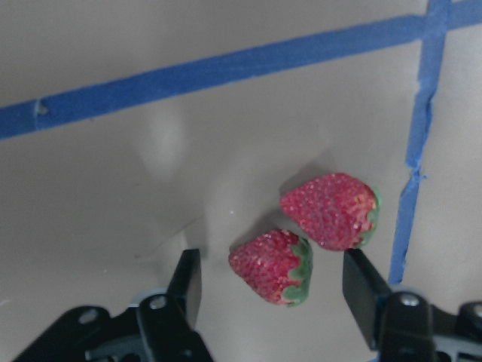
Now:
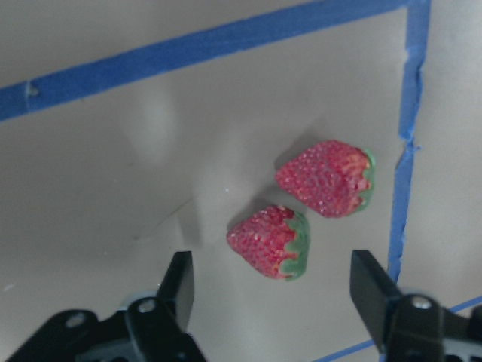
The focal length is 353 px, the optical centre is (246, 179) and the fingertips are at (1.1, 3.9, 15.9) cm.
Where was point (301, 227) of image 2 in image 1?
[305, 254]
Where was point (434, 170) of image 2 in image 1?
[438, 198]
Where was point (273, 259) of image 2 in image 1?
[275, 285]
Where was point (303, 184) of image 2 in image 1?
[306, 216]
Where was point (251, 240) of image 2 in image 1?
[254, 264]
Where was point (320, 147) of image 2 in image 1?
[328, 181]
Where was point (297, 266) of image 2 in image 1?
[299, 293]
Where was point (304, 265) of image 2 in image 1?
[306, 292]
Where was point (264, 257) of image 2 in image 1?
[267, 283]
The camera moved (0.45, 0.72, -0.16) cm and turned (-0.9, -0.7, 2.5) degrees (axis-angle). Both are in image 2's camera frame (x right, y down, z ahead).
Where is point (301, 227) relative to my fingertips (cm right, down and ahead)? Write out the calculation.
Same point in image 1: (305, 254)
Lens distortion: small
With the camera's turn undone = (305, 254) rotated by (0.9, 0.7, -2.5) degrees = (312, 246)
Shift in y = 246 - 227 = 19 px
Pixels from centre = 246 - 179 = 67 px
Depth = (focal length * move down - pixels from centre * move ahead) / shift = (353 * 0.72 - 67 * (-0.16)) / 19 = (254.16 - (-10.72)) / 19 = 264.88 / 19 = 13.9 cm
Right of the camera = (x - centre x) * depth / focal length = (301 - 246) * 13.9 / 353 = 2.2 cm
Down from the camera = (y - centre y) * depth / focal length = (227 - 179) * 13.9 / 353 = 1.9 cm
From the fingertips = (right, down, depth) - fingertips = (2.2, 1.9, 13.9) - (1.1, 3.9, 15.9) = (1.1, -2.0, -2.0) cm
If I closed now, would that point be between the fingertips? no
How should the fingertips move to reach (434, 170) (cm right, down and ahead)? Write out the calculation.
Same point in image 1: (438, 198)
Lens distortion: small
With the camera's turn undone = (438, 198) rotated by (0.9, 0.7, -2.5) degrees = (444, 184)
Shift in y = 184 - 170 = 14 px
Pixels from centre = 184 - 179 = 5 px
Depth = (focal length * move down - pixels from centre * move ahead) / shift = (353 * 0.72 - 5 * (-0.16)) / 14 = (254.16 - (-0.8)) / 14 = 254.96 / 14 = 18.2 cm
Right of the camera = (x - centre x) * depth / focal length = (434 - 246) * 18.2 / 353 = 9.7 cm
Down from the camera = (y - centre y) * depth / focal length = (170 - 179) * 18.2 / 353 = -0.5 cm
From the fingertips = (right, down, depth) - fingertips = (9.7, -0.5, 18.2) - (1.1, 3.9, 15.9) = (8.6, -4.4, 2.3) cm
If I closed now, would that point be between the fingertips? no
